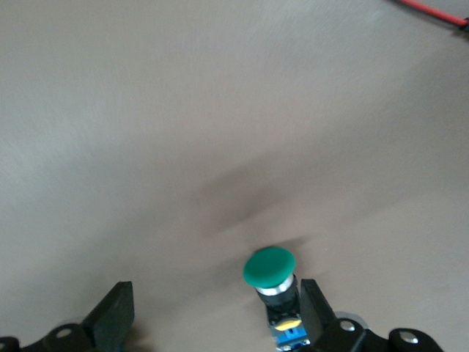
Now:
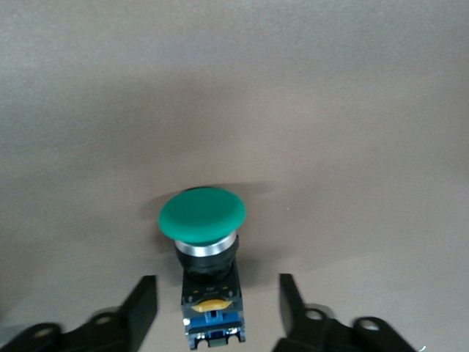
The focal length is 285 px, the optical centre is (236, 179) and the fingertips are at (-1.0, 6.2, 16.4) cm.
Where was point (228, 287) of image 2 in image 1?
[296, 311]
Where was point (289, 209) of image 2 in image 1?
[325, 249]
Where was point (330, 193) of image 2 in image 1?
[351, 231]
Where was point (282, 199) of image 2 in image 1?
[318, 243]
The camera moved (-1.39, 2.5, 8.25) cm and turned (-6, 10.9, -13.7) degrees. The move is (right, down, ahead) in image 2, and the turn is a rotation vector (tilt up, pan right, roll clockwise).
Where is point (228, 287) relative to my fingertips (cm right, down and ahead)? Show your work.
In image 1: (296, 311)
Lens distortion: small
With the camera's turn undone = (296, 311) rotated by (6, -10.9, 13.7) degrees = (212, 279)
Parallax in x = 212 - 228 = -16 px
Pixels from centre = 212 - 236 = -24 px
Depth = (focal length * move right - pixels from centre * move ahead) / parallax = (285 * (-1.39) - (-24) * 8.25) / (-16) = (-396.15 - (-198)) / (-16) = -198.15 / (-16) = 12.4 cm
Right of the camera = (x - centre x) * depth / focal length = (228 - 236) * 12.4 / 285 = -0.3 cm
Down from the camera = (y - centre y) * depth / focal length = (287 - 179) * 12.4 / 285 = 4.7 cm
Offset = (right, down, depth) - fingertips = (-0.3, 4.7, 12.4) - (-1.0, 6.2, 16.4) = (0.7, -1.5, -4.0) cm
Between the fingers? no
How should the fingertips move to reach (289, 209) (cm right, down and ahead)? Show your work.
In image 1: (325, 249)
Lens distortion: small
With the camera's turn undone = (325, 249) rotated by (6, -10.9, 13.7) degrees = (253, 228)
Parallax in x = 253 - 289 = -36 px
Pixels from centre = 253 - 236 = 17 px
Depth = (focal length * move right - pixels from centre * move ahead) / parallax = (285 * (-1.39) - 17 * 8.25) / (-36) = (-396.15 - 140.25) / (-36) = -536.4 / (-36) = 14.9 cm
Right of the camera = (x - centre x) * depth / focal length = (289 - 236) * 14.9 / 285 = 2.8 cm
Down from the camera = (y - centre y) * depth / focal length = (209 - 179) * 14.9 / 285 = 1.6 cm
Offset = (right, down, depth) - fingertips = (2.8, 1.6, 14.9) - (-1.0, 6.2, 16.4) = (3.8, -4.6, -1.5) cm
Between the fingers? no
